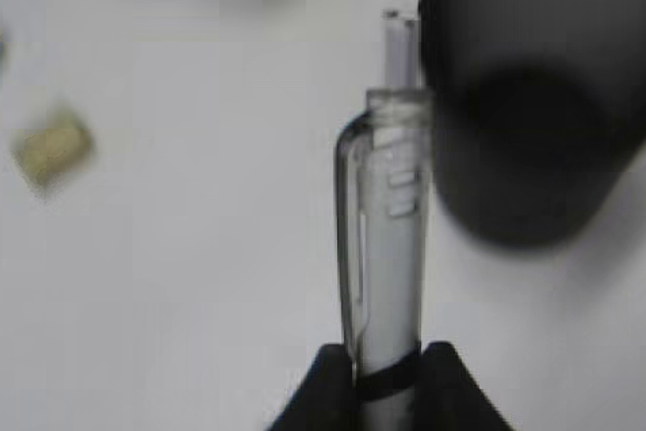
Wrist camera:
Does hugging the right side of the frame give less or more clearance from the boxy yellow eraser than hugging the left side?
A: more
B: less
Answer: A
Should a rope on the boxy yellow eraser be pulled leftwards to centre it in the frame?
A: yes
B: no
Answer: B
